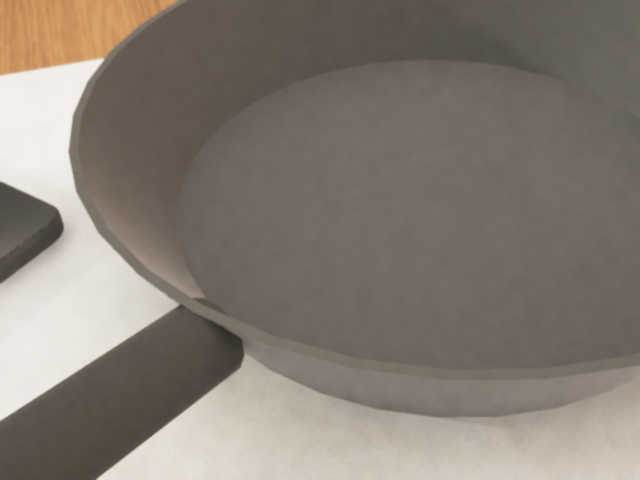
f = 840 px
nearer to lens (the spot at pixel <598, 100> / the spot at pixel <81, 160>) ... the spot at pixel <81, 160>
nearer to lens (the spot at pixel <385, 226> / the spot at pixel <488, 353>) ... the spot at pixel <488, 353>
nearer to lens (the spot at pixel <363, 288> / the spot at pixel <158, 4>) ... the spot at pixel <363, 288>
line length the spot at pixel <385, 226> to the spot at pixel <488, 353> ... 2.5 inches
